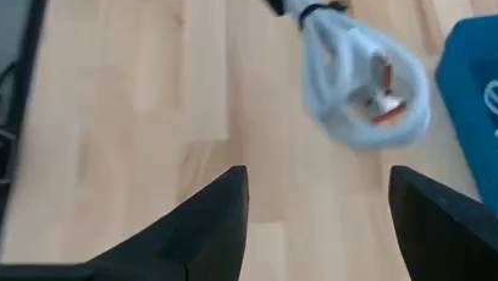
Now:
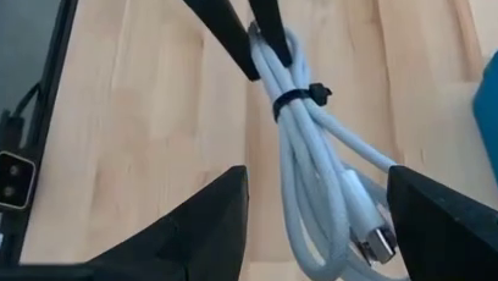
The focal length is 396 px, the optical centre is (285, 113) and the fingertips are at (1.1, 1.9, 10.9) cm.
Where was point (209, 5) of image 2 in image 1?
out of view
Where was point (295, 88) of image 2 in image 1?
[316, 4]
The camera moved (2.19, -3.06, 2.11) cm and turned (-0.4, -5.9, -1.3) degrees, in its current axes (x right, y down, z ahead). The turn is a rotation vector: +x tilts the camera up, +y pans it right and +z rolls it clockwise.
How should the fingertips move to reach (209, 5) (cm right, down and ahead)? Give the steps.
In image 1: out of view, so can't triangulate
Depth ≈ 13.0 cm
Right of the camera = (x − centre x) × depth / focal length = (209 − 285) × 13.0 / 396 = -2.5 cm
Down from the camera = (y − centre y) × depth / focal length = (5 − 113) × 13.0 / 396 = -3.5 cm
Offset = (right, down, depth) − fingertips = (-2.5, -3.5, 13.0) − (1.1, 1.9, 10.9) = (-3.6, -5.4, 2.1) cm
Between the fingers? no
